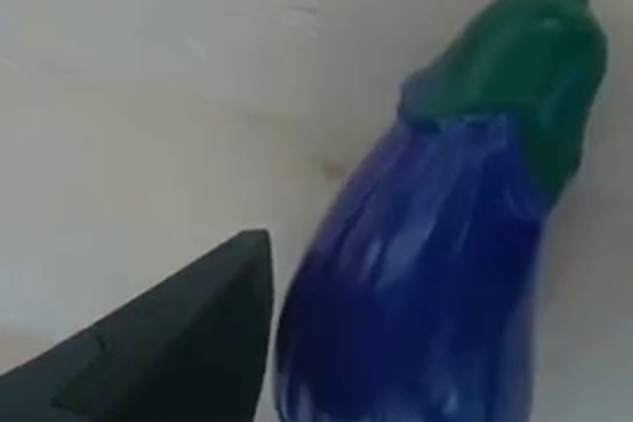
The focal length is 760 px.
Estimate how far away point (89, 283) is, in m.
0.135
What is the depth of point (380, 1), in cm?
11.4
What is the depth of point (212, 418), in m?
0.080
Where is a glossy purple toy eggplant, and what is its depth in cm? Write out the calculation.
Position in the image: (403, 329)
Edges: (330, 213), (537, 259)
Size in pixels = sqrt((537 - 330)^2 + (259 - 213)^2) = 212 px
Physical size ≈ 2.7 cm
Depth = focal length * physical size / size in pixels = 760 * 2.7 / 212 = 9.7 cm
